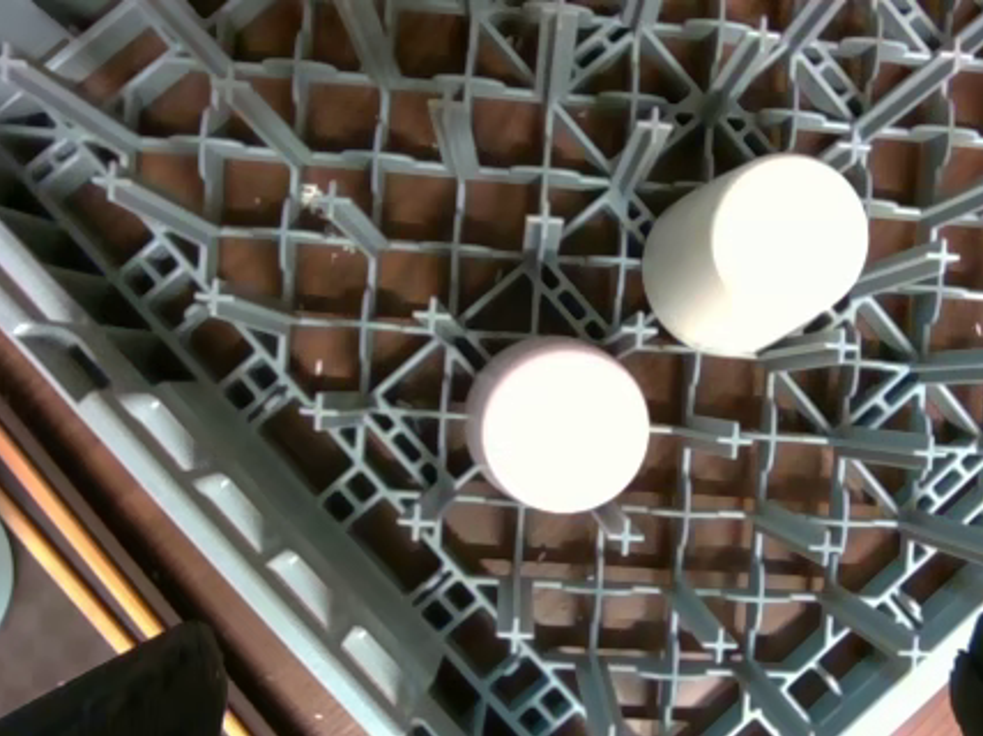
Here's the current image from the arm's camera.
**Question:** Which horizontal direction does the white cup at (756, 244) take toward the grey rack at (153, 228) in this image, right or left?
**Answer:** Left.

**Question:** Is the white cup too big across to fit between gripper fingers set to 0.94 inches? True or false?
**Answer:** True.

